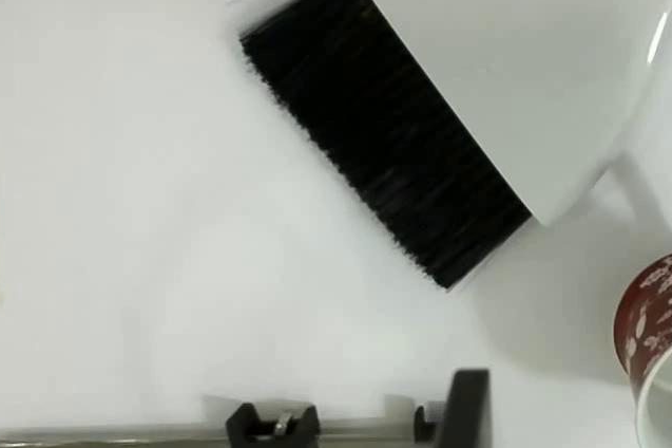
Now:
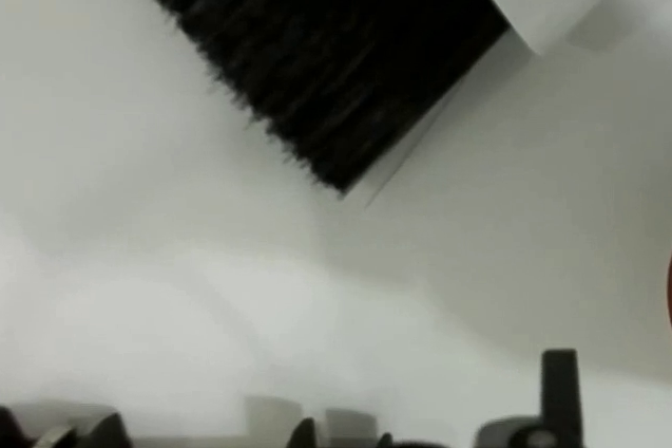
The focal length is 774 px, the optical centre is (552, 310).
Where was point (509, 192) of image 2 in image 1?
[530, 286]
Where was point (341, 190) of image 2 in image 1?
[447, 290]
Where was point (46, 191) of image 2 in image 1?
[291, 289]
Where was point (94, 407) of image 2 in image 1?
[300, 402]
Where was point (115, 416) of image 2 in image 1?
[312, 407]
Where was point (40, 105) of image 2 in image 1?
[294, 247]
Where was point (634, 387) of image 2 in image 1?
[597, 387]
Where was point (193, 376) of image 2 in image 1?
[356, 384]
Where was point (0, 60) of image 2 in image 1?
[277, 226]
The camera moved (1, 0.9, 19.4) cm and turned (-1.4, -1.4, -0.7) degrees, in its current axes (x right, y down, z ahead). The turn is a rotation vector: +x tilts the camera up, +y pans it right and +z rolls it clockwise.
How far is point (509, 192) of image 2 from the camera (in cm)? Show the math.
In image 1: (530, 286)
Lens distortion: small
With the camera's turn undone = (530, 286) rotated by (1.4, 1.4, 0.7) degrees = (549, 267)
Parallax in y = 267 − 192 = 75 px
Pixels from centre = 267 − 310 = -43 px
Depth = (focal length × move down − pixels from centre × move ahead) / parallax = (774 × 0.9 − (-43) × 19.4) / 75 = (696.6 − (-834.2)) / 75 = 1530.8 / 75 = 20.4 cm
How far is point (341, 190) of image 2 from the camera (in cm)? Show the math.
In image 1: (447, 290)
Lens distortion: small
With the camera's turn undone = (447, 290) rotated by (1.4, 1.4, 0.7) degrees = (466, 270)
Parallax in x = 466 − 341 = 125 px
Pixels from centre = 466 − 552 = -86 px
Depth = (focal length × move right − pixels from centre × move ahead) / parallax = (774 × 1 − (-86) × 19.4) / 125 = (774 − (-1668.4)) / 125 = 2442.4 / 125 = 19.5 cm
